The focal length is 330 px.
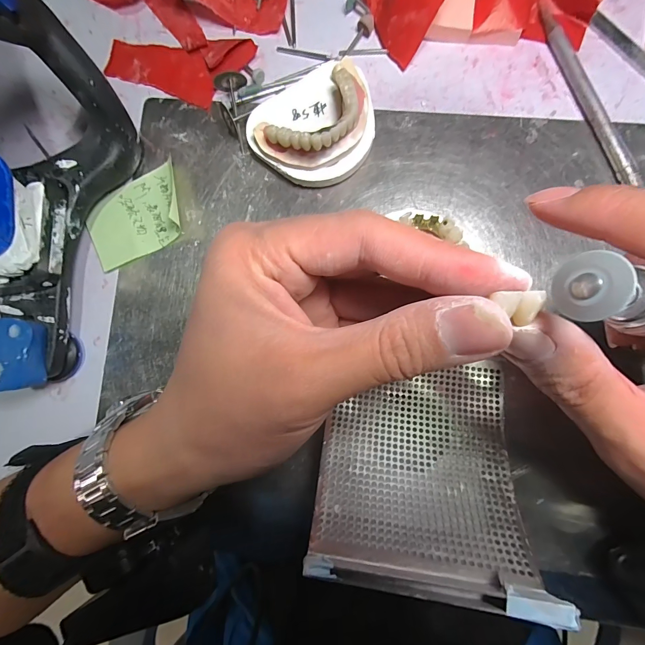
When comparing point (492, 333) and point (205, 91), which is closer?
point (492, 333)

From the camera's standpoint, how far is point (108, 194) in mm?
220

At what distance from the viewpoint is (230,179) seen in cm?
21.9

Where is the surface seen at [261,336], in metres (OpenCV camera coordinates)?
(-0.018, 0.004, 0.100)

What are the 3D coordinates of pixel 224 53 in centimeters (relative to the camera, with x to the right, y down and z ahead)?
(-6.5, -17.7, 21.9)

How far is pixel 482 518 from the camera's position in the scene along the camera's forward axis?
0.16 meters

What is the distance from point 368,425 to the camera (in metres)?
0.18

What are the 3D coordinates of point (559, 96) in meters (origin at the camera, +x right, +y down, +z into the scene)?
(0.147, -0.140, 0.206)

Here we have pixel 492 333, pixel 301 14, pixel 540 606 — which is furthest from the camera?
pixel 301 14

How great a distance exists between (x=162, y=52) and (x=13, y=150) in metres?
0.12

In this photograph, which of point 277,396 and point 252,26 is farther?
point 252,26

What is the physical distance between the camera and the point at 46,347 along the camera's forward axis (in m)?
0.20

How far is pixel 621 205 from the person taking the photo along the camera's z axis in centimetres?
9.2

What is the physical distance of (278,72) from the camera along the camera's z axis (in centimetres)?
22.2

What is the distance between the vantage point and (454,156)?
0.678 ft

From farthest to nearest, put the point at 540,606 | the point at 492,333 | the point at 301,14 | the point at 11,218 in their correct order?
the point at 301,14, the point at 11,218, the point at 540,606, the point at 492,333

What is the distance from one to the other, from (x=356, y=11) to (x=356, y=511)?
301 millimetres

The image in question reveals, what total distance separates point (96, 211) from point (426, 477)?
0.26m

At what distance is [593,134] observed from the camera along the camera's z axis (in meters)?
0.20

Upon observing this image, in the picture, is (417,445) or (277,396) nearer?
(277,396)

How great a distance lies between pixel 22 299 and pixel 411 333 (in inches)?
9.20

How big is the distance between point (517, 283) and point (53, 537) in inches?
7.76

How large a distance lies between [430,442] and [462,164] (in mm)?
167
